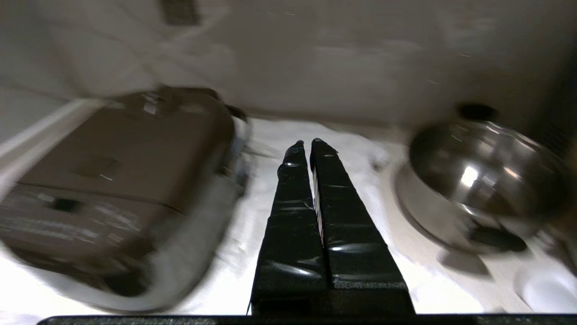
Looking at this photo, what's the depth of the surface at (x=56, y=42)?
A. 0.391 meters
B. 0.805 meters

B

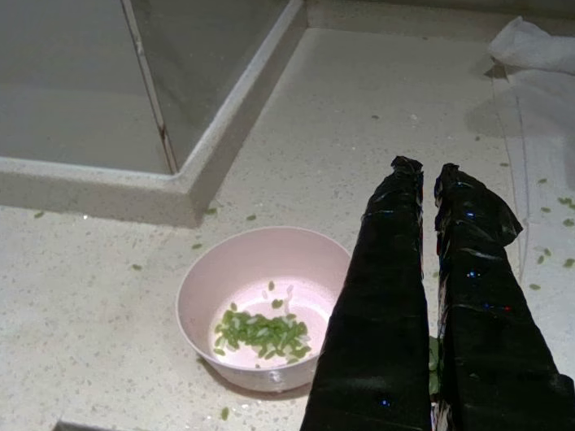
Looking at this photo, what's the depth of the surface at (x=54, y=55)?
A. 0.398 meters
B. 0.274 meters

A

